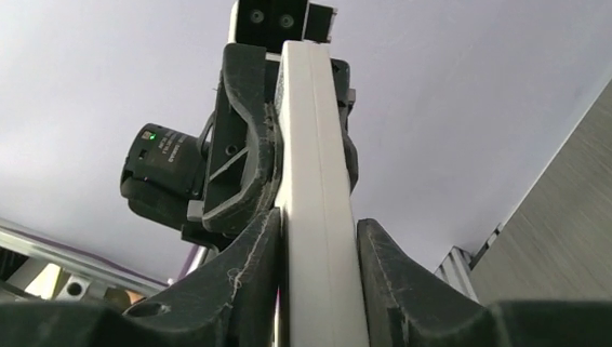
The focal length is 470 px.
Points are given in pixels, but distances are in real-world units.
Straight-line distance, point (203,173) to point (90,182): 54cm.
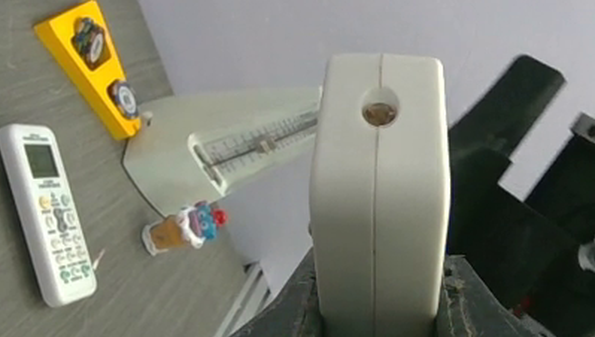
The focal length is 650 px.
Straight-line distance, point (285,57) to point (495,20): 27cm.
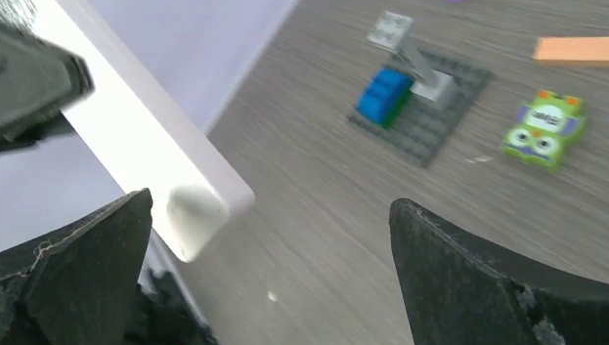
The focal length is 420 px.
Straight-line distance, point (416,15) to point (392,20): 20cm.
